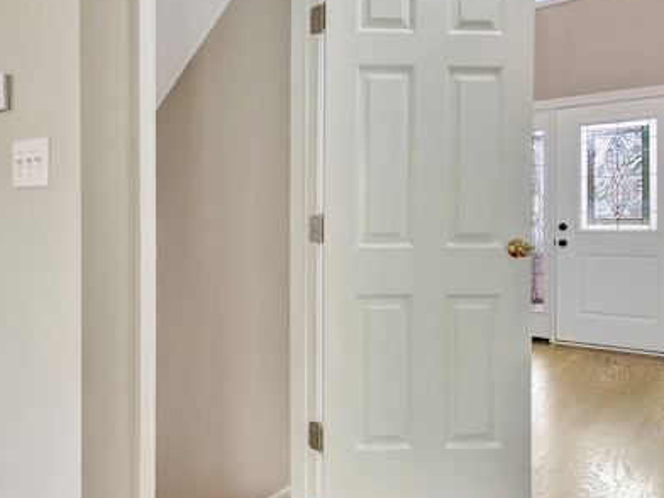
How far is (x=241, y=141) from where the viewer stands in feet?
7.19

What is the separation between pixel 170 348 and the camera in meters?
2.02

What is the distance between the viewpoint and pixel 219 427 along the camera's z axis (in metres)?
2.12

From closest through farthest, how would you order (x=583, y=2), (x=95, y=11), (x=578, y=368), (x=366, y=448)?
(x=95, y=11)
(x=366, y=448)
(x=578, y=368)
(x=583, y=2)

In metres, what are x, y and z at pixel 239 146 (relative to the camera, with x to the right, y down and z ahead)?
(-0.34, -0.37, 2.19)

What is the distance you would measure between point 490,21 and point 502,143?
0.41 m

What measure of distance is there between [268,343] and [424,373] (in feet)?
1.86

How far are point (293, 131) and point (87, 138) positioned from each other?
0.98m

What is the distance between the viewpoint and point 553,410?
3425 millimetres

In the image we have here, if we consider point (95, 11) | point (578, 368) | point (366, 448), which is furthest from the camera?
point (578, 368)

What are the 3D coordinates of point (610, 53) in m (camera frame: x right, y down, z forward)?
(2.19, -1.55, 5.21)

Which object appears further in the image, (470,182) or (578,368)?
(578,368)

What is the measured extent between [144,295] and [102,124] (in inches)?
15.8

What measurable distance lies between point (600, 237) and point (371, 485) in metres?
3.87

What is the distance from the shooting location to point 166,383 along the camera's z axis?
6.57 feet

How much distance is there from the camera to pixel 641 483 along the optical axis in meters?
2.46

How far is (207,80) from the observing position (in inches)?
82.8

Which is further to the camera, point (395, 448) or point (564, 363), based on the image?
point (564, 363)

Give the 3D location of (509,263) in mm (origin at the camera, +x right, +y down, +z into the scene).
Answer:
(594, 53, 2146)

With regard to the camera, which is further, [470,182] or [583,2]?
[583,2]

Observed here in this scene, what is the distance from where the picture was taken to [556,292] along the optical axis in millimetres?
5478

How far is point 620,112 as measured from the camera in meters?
5.15

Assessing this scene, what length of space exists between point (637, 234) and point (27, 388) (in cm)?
485
